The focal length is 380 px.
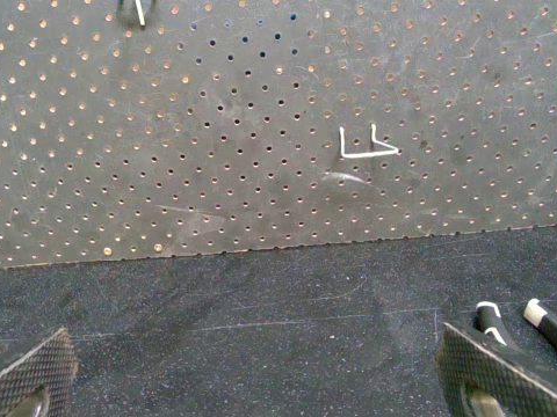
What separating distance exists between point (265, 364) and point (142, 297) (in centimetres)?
13.1

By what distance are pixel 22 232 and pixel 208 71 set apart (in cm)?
24.3

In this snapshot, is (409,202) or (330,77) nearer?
(330,77)

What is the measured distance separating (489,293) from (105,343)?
0.310 metres

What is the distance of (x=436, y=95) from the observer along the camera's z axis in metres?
0.329

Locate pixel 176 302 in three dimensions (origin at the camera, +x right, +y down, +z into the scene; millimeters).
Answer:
(-88, 82, 318)

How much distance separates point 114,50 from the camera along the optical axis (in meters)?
0.288

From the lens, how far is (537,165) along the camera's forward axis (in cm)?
36.6

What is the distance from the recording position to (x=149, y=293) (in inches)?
12.97

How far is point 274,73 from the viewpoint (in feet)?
1.008

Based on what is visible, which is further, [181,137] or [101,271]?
[101,271]

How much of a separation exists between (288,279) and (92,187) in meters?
0.200

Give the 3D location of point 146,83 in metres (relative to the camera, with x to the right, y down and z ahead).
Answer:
(-0.109, -0.103, 0.301)

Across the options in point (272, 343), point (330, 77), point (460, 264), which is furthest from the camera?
point (460, 264)

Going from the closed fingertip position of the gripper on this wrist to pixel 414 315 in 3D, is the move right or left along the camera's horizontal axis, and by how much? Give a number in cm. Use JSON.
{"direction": "right", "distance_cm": 11.3}

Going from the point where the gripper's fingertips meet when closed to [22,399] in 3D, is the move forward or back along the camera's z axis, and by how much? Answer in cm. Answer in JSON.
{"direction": "back", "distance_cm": 1.8}

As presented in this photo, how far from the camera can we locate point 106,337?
287 mm

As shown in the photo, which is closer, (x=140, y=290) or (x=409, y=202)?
(x=140, y=290)

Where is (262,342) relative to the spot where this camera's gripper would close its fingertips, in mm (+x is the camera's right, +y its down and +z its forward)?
(-4, 64, 185)

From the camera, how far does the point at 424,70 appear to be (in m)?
0.318

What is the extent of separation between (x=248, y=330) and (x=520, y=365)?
0.781ft

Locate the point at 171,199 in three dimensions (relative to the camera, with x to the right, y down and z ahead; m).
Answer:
(-0.101, -0.008, 0.347)

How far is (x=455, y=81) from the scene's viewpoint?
1.067ft

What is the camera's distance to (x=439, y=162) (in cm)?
35.6

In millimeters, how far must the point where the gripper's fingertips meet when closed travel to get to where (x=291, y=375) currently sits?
180

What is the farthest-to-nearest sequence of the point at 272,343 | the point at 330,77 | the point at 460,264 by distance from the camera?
the point at 460,264 > the point at 330,77 > the point at 272,343

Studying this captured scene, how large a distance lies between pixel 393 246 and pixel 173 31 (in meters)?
0.276
